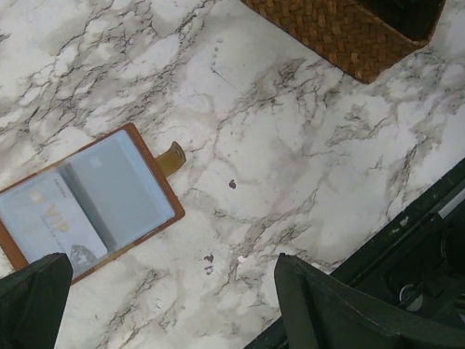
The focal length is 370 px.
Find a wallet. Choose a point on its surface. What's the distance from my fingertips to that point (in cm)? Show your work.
Where the fingertips would meet: at (171, 263), depth: about 14.9 cm
Wallet: at (97, 202), depth: about 33.2 cm
Ahead = object depth - fingertip depth = 33.2 - 14.9 = 18.3 cm
Right of the fingertips: about -7.6 cm
Down from the fingertips: about -3.2 cm
Total distance = sqrt(ahead^2 + right^2 + down^2) = sqrt(18.3^2 + (-7.6)^2 + (-3.2)^2) = 20.1 cm
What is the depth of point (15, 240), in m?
0.319
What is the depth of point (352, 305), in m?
0.090
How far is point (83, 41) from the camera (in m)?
0.354
